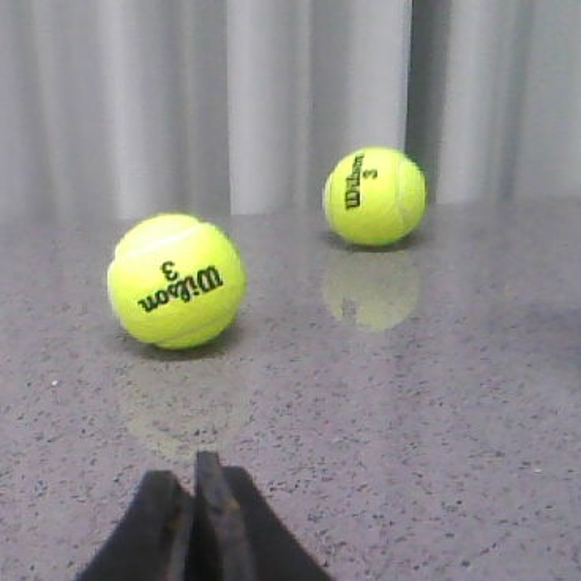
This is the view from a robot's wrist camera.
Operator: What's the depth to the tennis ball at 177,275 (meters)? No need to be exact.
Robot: About 0.36 m
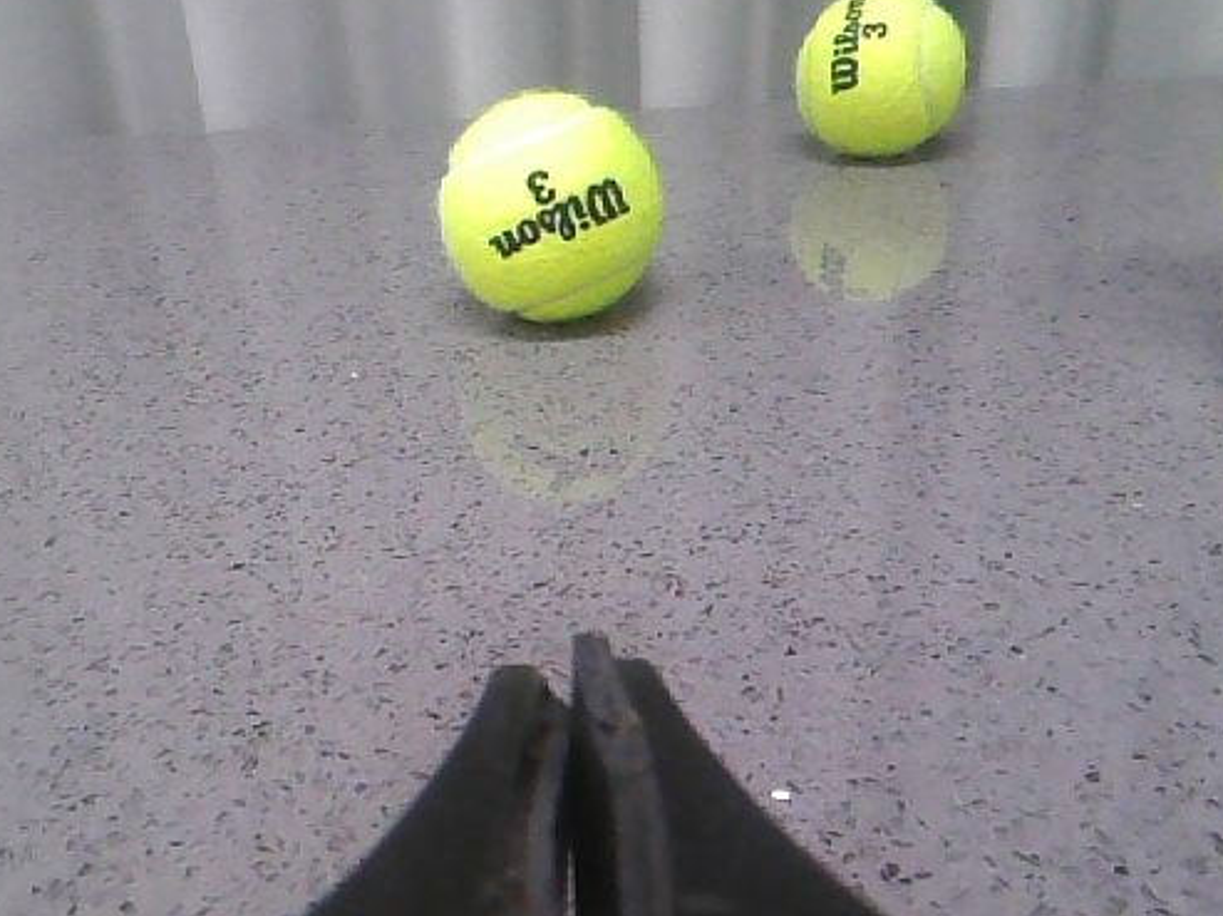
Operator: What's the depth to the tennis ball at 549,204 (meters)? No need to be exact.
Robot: About 0.34 m
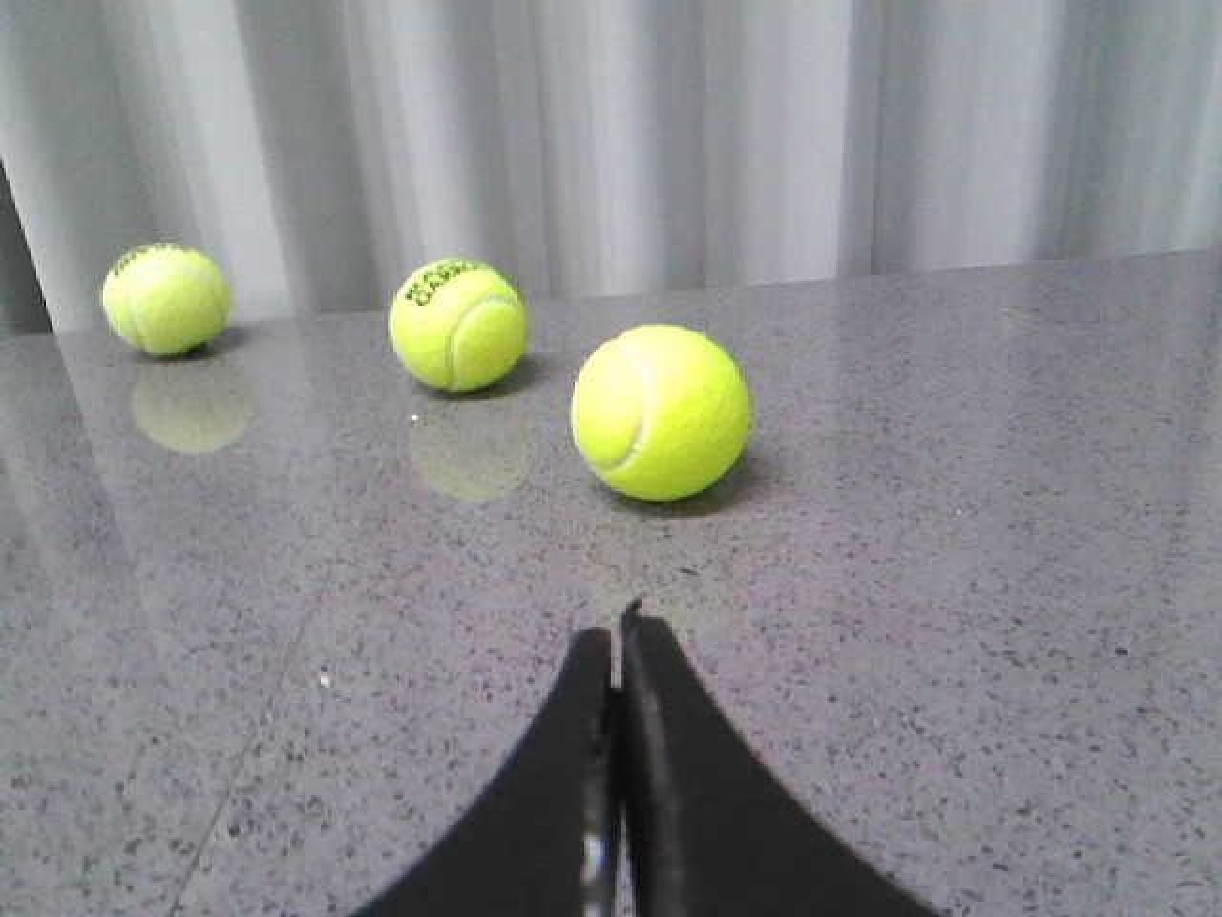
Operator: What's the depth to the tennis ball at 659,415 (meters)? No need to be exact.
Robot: About 0.32 m
